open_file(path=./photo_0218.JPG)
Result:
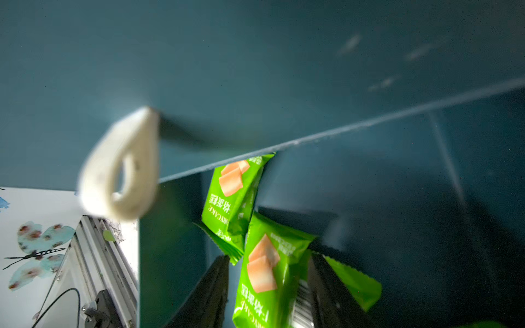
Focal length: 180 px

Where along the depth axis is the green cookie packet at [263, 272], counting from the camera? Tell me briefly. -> It's about 9.8 centimetres away.
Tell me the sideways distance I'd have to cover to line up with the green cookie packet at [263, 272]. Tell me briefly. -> 0.1 centimetres left, approximately.
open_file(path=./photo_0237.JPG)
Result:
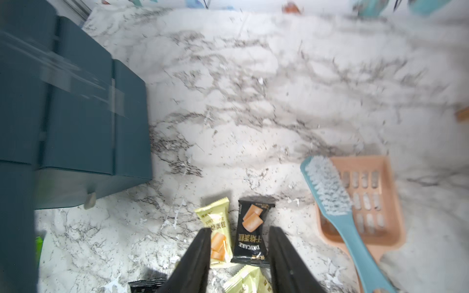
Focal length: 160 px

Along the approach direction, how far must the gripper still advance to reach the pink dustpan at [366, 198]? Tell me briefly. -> Around 9.9 centimetres to go.
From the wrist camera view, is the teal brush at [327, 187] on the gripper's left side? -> no
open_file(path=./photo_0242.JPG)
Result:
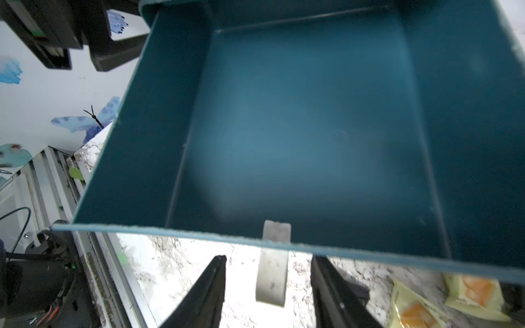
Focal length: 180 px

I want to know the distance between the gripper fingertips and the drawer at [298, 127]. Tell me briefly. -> It measures 9.1 centimetres.
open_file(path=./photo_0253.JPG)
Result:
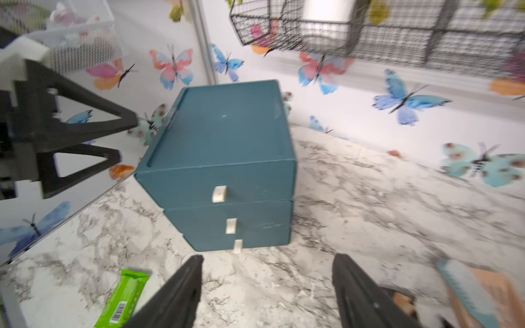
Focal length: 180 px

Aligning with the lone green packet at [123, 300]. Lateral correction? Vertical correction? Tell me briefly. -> Approximately 23.7 centimetres left and 24.2 centimetres down.
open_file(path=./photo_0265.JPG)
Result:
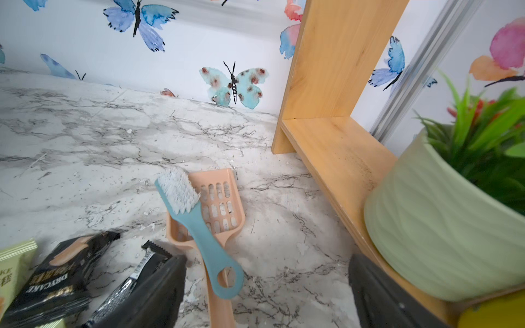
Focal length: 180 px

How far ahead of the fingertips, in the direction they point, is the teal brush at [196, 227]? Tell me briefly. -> Close to 8.8 centimetres.
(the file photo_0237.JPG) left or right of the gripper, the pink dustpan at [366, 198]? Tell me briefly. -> Right, no doubt.
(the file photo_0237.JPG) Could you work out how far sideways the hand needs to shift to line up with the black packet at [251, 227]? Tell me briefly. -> For the black packet at [251, 227]: 1.9 centimetres right.
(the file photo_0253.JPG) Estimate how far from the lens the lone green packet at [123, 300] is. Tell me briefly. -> The depth is 30.7 centimetres.
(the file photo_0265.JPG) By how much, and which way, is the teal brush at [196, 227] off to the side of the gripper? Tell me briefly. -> Close to 7.6 centimetres left.
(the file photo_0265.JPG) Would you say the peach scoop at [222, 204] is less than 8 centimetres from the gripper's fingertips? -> no
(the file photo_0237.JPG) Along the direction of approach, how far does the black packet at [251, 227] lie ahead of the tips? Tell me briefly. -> 8.4 centimetres or so.
